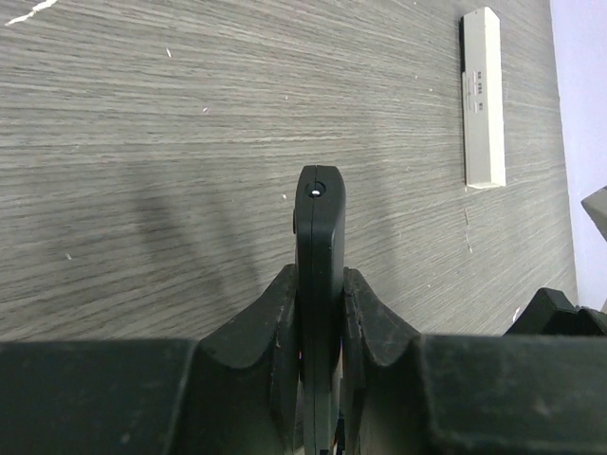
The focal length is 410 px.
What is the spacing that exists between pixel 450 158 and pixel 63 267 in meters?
0.287

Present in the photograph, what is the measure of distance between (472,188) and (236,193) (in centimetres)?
25.1

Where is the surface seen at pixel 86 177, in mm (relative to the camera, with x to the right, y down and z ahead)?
(-72, -17, 140)

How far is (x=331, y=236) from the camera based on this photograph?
10.1 centimetres

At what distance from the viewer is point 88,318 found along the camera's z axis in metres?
0.138

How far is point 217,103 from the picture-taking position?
0.582 ft

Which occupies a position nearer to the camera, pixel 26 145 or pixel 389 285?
pixel 26 145

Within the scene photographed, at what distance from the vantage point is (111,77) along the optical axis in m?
0.148

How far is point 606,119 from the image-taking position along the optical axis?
1.886 feet

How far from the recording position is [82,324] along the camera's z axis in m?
0.137

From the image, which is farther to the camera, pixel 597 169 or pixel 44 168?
pixel 597 169

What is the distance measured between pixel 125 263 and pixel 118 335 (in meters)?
0.025

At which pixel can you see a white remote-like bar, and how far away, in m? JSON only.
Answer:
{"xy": [483, 95], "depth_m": 0.336}

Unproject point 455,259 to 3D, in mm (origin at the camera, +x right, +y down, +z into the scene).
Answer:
(123, 26, 325)

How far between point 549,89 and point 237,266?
1.902 feet

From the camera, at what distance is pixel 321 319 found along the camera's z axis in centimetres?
11.2

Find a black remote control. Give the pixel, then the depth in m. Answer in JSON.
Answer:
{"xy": [320, 228], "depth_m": 0.102}

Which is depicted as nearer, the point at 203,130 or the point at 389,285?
the point at 203,130

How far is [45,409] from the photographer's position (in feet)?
0.105
